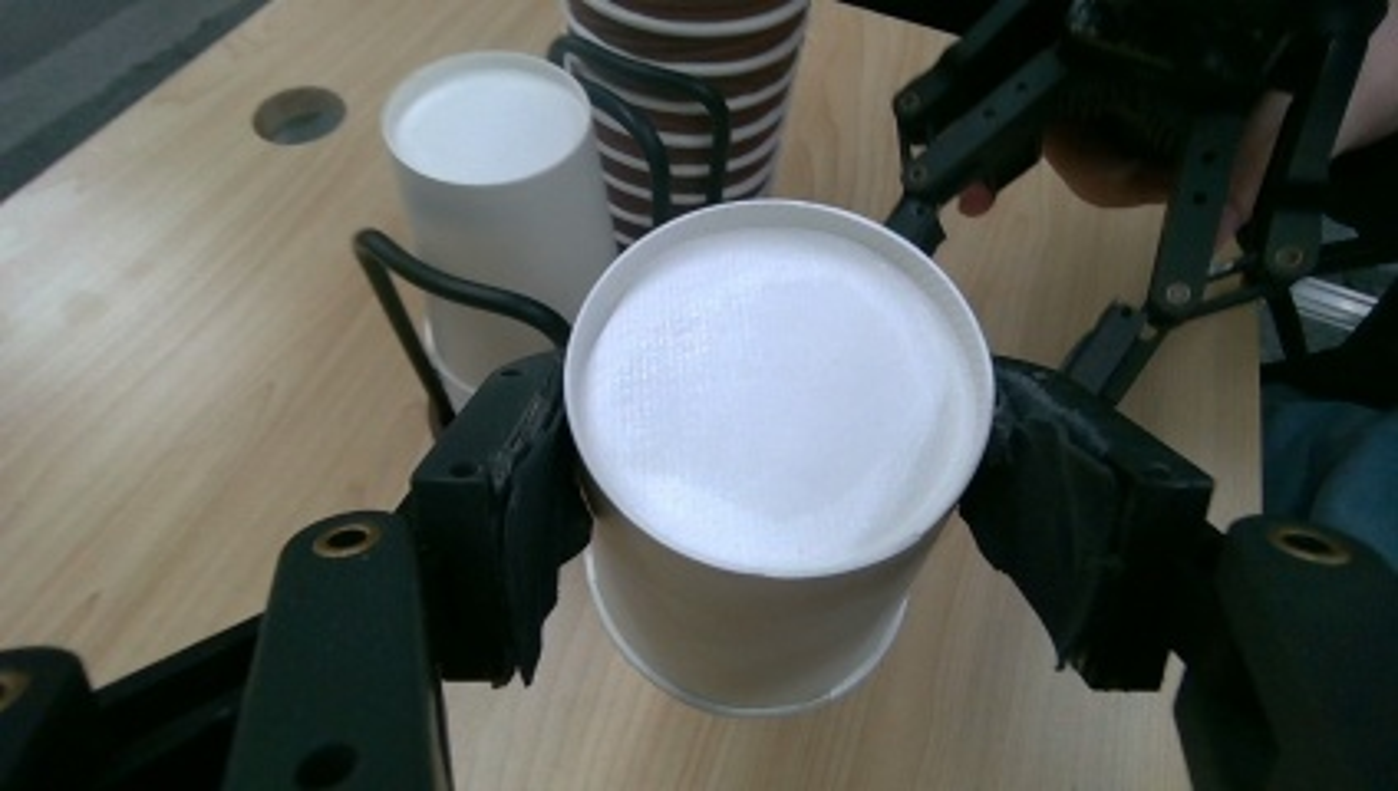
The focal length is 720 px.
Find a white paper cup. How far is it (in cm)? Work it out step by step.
Pixel: (779, 387)
Opposite edges: (569, 360), (934, 536)
Apparent size = sqrt((934 - 569)^2 + (536 - 360)^2) = 405 px
Physical size: about 4.9 cm
Depth = focal length * physical size / apparent size = 720 * 4.9 / 405 = 8.7 cm
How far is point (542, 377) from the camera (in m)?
0.095
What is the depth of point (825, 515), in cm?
8.3
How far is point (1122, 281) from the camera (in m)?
0.362
